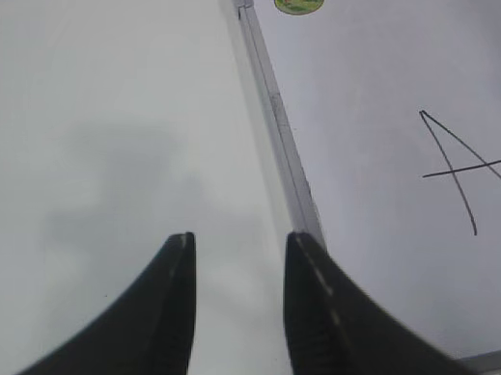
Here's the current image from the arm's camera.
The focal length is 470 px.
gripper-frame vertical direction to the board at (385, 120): down
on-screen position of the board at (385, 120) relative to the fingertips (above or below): above
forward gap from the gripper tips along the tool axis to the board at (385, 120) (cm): 32.1
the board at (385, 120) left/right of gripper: right
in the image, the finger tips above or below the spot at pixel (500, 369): above
